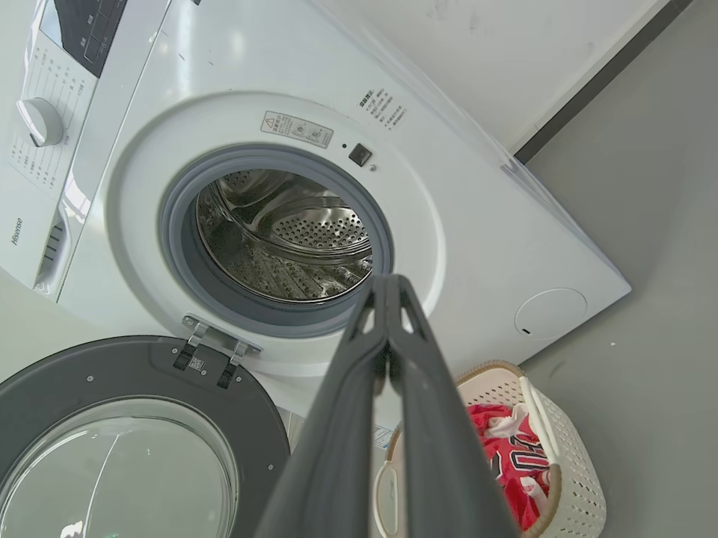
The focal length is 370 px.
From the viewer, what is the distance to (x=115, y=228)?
0.54 metres

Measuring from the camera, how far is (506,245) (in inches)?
19.65

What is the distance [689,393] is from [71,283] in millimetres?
895

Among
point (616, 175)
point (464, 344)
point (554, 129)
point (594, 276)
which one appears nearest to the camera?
point (594, 276)

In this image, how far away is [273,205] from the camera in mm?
929

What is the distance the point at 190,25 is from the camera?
1.210 ft

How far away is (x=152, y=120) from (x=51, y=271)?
0.33 meters

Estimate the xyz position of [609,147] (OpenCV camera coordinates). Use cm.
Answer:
(55.8, -27.3, 77.9)

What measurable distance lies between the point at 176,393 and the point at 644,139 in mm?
984

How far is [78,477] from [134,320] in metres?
0.23

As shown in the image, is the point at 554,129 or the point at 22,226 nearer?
the point at 22,226

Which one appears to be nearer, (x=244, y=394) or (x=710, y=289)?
(x=710, y=289)

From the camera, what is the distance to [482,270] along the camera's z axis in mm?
526

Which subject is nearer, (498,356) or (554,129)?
(498,356)

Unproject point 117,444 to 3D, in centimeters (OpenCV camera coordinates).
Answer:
(-33.5, 24.4, 52.2)

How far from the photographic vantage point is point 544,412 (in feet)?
1.42

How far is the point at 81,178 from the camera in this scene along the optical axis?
0.49 m

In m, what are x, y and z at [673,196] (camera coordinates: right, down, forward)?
(0.540, -0.124, 0.588)

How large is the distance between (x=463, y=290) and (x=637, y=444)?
0.31 metres

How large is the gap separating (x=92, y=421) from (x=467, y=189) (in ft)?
1.96

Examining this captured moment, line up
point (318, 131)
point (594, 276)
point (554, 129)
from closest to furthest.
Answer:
1. point (318, 131)
2. point (594, 276)
3. point (554, 129)

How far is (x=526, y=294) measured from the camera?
55.1 centimetres

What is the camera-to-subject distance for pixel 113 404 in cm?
53.8
